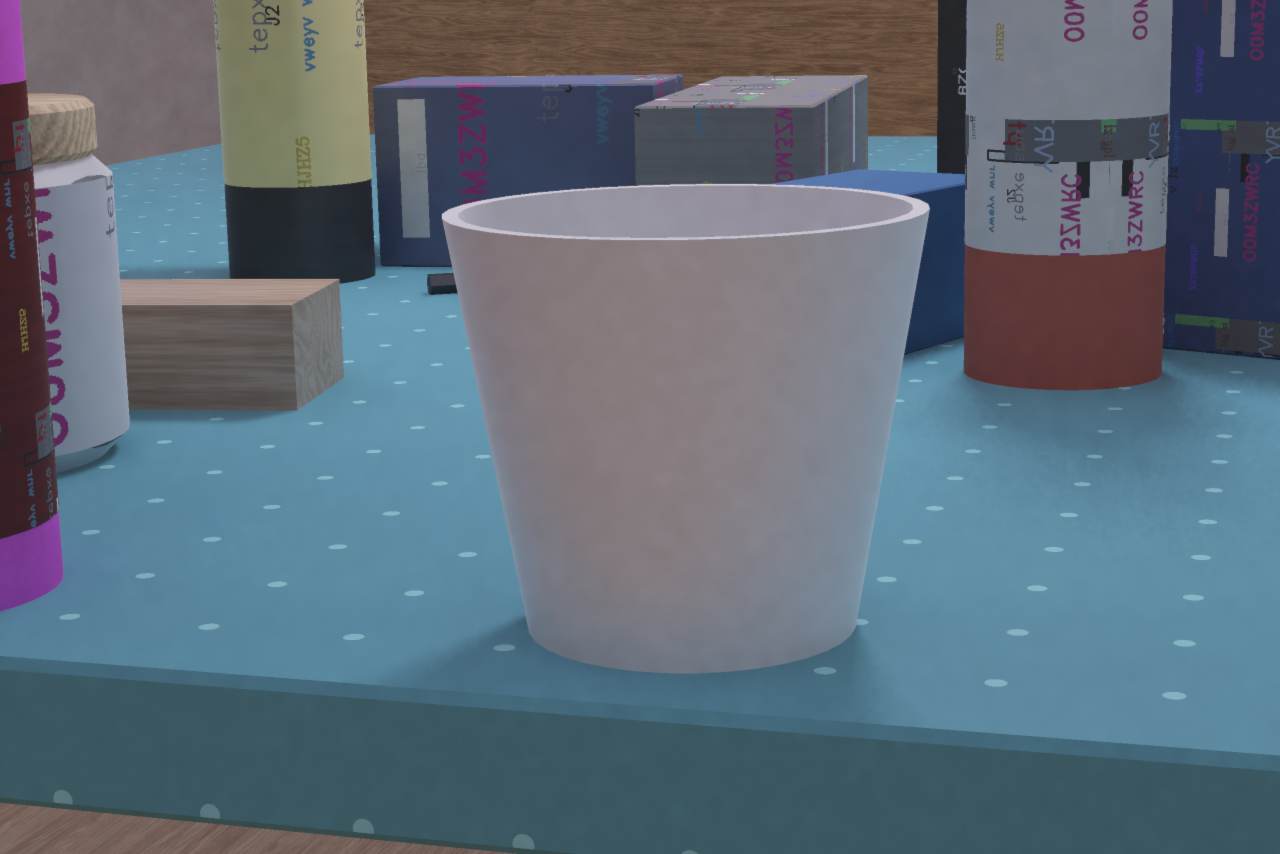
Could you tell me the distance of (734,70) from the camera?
423.8 centimetres

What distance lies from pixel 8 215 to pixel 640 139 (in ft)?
1.44

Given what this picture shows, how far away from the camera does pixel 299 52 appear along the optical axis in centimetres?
88.5

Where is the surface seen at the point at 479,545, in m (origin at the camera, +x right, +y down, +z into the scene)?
(-0.036, 0.027, 0.502)

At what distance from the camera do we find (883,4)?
4.00 meters

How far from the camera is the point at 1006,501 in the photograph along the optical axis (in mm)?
532

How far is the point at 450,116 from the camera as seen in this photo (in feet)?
3.07

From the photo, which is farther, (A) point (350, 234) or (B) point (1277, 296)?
(A) point (350, 234)

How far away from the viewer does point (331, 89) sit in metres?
0.89

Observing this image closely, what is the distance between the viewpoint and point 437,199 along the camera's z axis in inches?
37.20

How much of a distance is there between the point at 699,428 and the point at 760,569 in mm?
30

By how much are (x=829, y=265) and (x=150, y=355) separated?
0.32 metres

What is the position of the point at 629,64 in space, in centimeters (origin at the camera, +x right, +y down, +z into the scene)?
(-2.1, -71.1, 440.3)

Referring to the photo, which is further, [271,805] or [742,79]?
[742,79]

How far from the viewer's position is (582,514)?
40.5cm

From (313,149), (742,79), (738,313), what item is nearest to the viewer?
(738,313)

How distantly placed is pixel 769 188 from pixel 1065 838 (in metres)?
0.15
